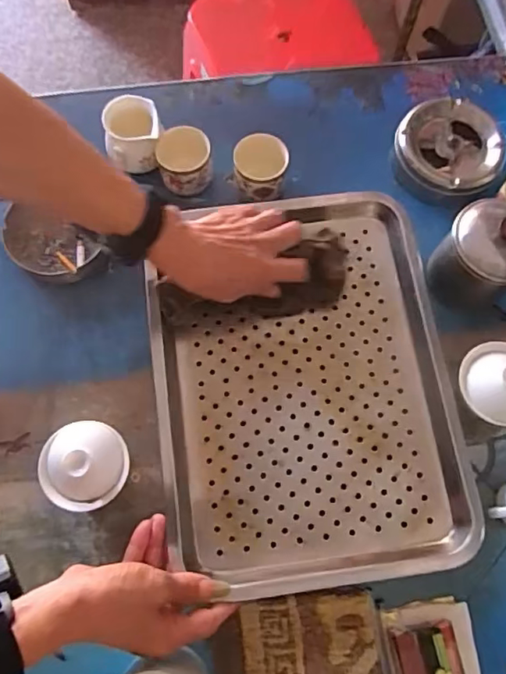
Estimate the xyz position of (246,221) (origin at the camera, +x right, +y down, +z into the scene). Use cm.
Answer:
(-0.6, -11.3, 52.4)

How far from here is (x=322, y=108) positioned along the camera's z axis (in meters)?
0.682

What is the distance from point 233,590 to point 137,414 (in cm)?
19.7

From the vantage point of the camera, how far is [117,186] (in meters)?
0.407

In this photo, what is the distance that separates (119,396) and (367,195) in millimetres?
344

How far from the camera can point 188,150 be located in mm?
590

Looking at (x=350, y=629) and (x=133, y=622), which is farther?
(x=350, y=629)

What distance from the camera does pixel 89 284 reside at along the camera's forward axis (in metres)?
0.593

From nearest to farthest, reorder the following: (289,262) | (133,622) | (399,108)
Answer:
(133,622) < (289,262) < (399,108)

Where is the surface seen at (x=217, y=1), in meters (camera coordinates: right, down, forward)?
(-0.069, -0.653, 1.049)

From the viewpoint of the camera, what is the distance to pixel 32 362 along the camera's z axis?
576 millimetres

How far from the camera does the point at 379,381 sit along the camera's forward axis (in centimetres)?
54.6

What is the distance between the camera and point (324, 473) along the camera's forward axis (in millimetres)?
519

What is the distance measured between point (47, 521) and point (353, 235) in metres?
0.435

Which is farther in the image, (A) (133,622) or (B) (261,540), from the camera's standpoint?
(B) (261,540)

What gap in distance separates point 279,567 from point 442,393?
23.7 centimetres

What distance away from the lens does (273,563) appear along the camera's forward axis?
49.3 centimetres

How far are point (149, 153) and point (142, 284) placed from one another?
0.488 feet

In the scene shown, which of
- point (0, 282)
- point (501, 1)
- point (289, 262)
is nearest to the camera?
point (289, 262)

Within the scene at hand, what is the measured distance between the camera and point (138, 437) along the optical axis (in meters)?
0.552

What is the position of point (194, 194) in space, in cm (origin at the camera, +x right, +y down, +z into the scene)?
(-6.9, -16.8, 63.4)

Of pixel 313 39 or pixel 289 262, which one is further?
pixel 313 39

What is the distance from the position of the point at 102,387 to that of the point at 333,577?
0.295 m
